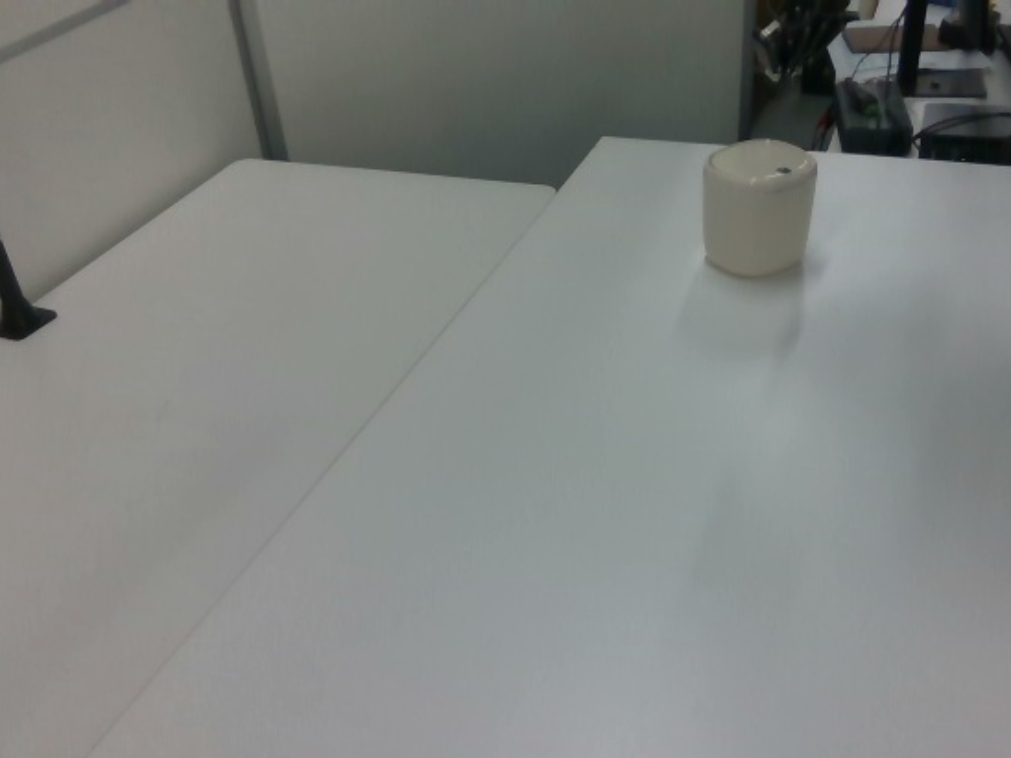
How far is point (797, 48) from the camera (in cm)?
122.8
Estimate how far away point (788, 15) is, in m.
1.189
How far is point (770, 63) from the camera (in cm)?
122.8
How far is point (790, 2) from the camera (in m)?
1.181
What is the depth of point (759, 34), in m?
1.204
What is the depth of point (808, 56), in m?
1.264
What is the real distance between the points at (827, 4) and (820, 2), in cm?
0.8
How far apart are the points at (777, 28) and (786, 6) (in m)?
0.024
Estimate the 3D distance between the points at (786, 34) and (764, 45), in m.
0.029
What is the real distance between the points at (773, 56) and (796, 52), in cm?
3.0
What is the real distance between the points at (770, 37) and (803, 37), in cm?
3.9
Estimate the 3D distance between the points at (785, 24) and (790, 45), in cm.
3.6
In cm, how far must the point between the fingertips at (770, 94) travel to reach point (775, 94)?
1.6
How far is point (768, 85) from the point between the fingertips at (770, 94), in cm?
2.2
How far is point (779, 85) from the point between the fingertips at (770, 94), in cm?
2.6
